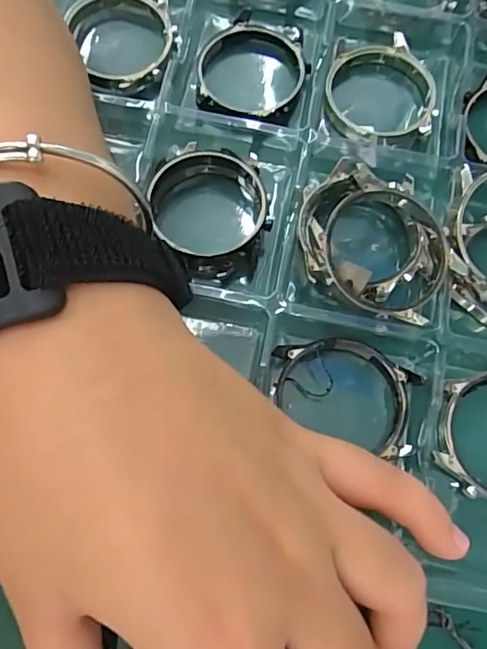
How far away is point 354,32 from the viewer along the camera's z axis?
0.240m

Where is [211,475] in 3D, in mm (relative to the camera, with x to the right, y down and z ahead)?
(-7, 34, 116)

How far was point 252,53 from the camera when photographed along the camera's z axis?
0.791 feet

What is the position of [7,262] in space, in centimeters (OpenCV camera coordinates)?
(-5.1, -1.3, 11.3)

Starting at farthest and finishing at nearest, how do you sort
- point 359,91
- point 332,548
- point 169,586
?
point 359,91, point 332,548, point 169,586

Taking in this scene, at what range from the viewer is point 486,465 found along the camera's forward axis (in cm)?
18.3

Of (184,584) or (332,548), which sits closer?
(184,584)

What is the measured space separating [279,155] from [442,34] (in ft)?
0.315

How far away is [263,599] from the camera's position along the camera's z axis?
0.357ft

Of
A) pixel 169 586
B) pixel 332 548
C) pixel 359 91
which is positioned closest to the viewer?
pixel 169 586

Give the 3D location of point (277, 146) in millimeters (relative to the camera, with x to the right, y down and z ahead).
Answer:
(14, -74, 221)

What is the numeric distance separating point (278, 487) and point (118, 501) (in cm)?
3.9

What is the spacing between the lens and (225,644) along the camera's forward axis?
0.103m

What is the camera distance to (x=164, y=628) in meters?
0.104

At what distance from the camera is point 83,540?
0.107 m

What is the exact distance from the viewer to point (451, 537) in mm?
151

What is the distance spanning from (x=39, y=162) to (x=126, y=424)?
66mm

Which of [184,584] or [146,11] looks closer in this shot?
[184,584]

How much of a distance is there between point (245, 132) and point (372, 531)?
16.1cm

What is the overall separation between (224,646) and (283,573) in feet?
0.064

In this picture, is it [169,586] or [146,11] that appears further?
[146,11]

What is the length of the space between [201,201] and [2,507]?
6.13 inches

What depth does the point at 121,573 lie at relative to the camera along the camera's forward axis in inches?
4.19
